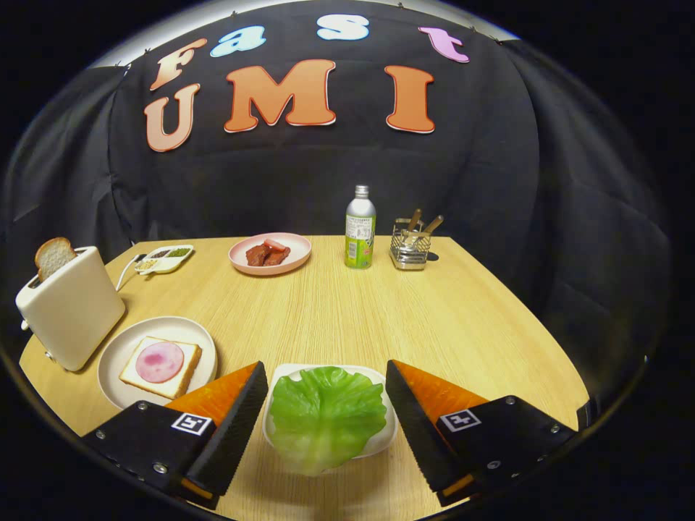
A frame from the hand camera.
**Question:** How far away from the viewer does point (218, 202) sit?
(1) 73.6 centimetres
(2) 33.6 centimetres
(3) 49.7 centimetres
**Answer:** 1

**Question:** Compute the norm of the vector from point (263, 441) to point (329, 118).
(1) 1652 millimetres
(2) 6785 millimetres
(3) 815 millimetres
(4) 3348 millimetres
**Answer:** 3

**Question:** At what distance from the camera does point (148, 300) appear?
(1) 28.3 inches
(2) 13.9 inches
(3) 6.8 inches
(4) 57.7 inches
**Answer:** 2

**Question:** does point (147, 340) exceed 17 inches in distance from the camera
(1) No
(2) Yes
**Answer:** 1

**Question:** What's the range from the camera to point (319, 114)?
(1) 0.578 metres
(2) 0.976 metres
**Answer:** 1

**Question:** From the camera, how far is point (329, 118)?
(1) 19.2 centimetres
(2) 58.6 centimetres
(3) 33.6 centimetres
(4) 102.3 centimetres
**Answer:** 2

